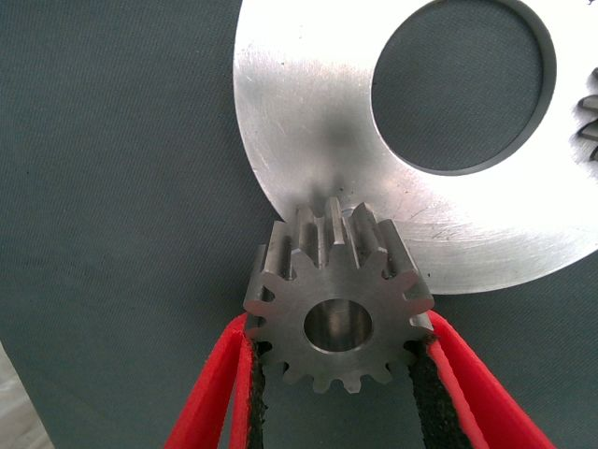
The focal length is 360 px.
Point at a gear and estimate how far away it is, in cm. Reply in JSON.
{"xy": [339, 296], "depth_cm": 7.5}
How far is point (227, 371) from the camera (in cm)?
7.7
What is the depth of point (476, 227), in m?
0.119
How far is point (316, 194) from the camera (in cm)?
12.2
